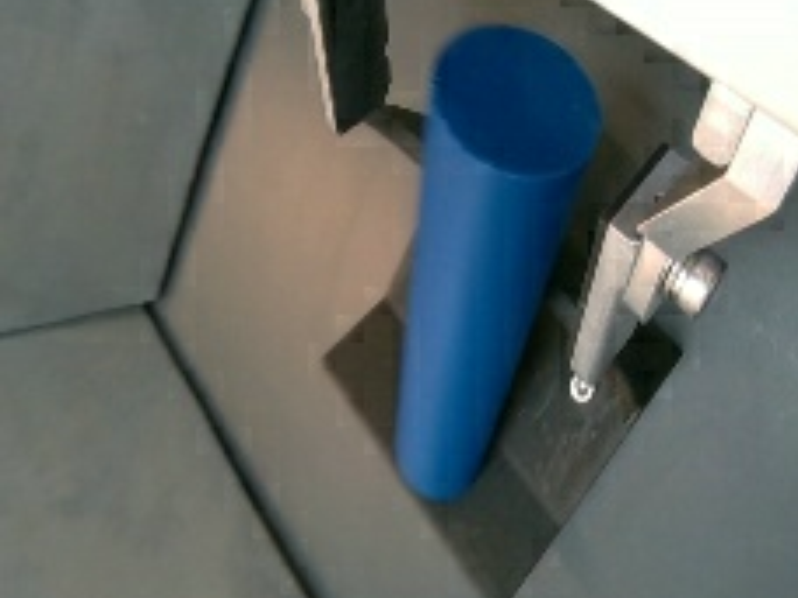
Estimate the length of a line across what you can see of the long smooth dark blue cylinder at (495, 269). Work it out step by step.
True size ≈ 14.4 cm
Endpoints: (468, 489), (525, 34)
Size in pixels = √((525 − 468)² + (489 − 34)²) = 459 px
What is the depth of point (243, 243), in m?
0.345
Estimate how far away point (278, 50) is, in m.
0.315
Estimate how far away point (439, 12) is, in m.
0.258
